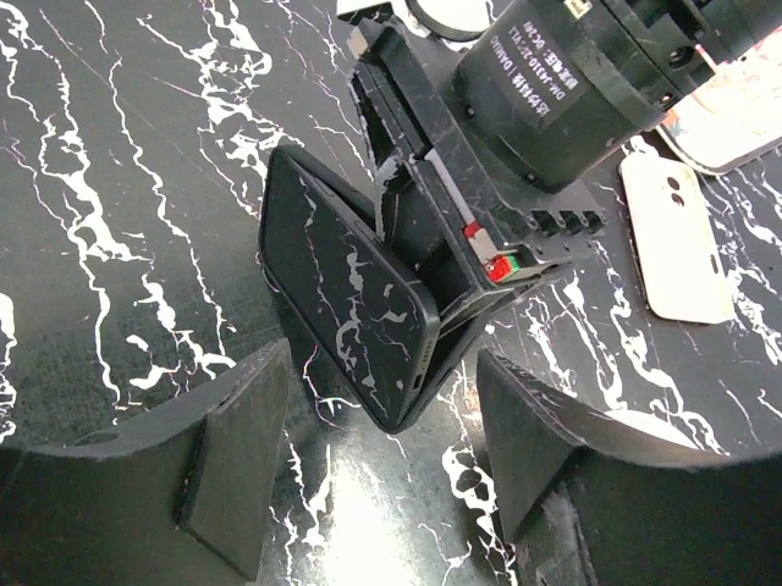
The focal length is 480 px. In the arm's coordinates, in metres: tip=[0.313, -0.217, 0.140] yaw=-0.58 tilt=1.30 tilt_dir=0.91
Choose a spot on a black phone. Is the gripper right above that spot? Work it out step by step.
Black phone: at (348, 305)
Going straight down, the gripper lands at: (318, 424)
Offset right in the picture ≈ -0.004 m
Offset up in the picture ≈ 0.036 m
Picture right, in the arm's axes = (cos(yaw), sin(yaw)) = (cos(-0.58), sin(-0.58)) = (0.836, -0.548)
Picture up, in the arm's axes = (-sin(yaw), cos(yaw)) = (0.548, 0.836)
Move = offset right × picture right + offset up × picture up = -0.004 × (0.836, -0.548) + 0.036 × (0.548, 0.836) = (0.016, 0.032) m
Target = tip + move = (0.313, -0.217) + (0.016, 0.032) = (0.329, -0.185) m
Distance to move = √(0.016² + 0.032²) = 0.036 m
Lined up (within 0.02 m)? 0.036 ≥ 0.02, so no
